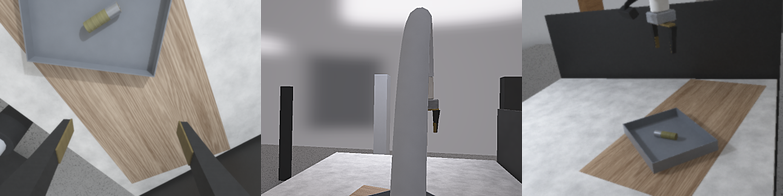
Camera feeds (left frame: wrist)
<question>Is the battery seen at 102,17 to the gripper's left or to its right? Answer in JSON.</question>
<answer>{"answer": "left"}</answer>
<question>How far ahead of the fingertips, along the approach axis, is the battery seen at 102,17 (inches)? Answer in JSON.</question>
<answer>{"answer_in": 9}</answer>
